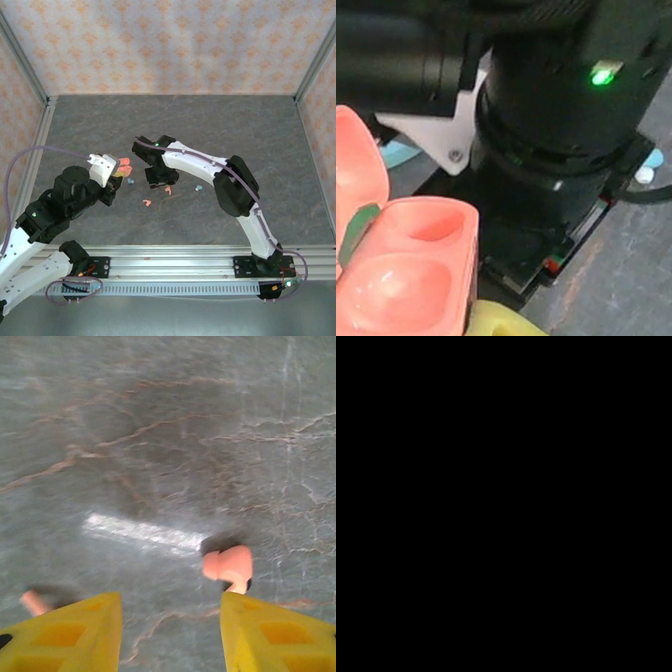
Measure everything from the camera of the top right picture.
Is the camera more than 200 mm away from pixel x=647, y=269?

yes

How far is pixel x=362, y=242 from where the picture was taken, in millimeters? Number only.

97

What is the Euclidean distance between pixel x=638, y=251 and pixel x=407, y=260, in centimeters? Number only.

33.0

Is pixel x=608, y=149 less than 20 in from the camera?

yes

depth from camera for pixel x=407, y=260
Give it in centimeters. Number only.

9.4

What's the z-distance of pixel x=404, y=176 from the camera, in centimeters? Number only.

41.6

